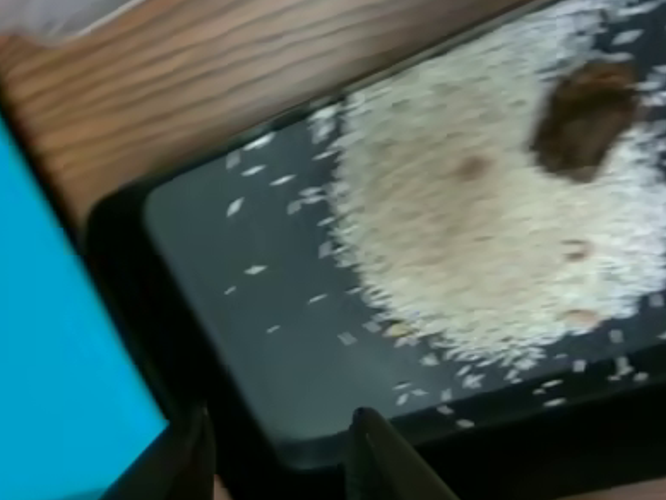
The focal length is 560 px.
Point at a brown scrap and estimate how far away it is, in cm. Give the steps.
Location: (586, 115)
Opposite edges: (546, 169), (625, 64)
Apparent size = √((625 - 546)² + (169 - 64)²) = 131 px
Physical size ≈ 4.6 cm
Depth = focal length · physical size / apparent size = 560 · 4.6 / 131 = 19.7 cm
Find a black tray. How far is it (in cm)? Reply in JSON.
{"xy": [231, 269], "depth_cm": 25.2}
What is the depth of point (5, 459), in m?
0.321
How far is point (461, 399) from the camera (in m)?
0.257
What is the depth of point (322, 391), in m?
0.268
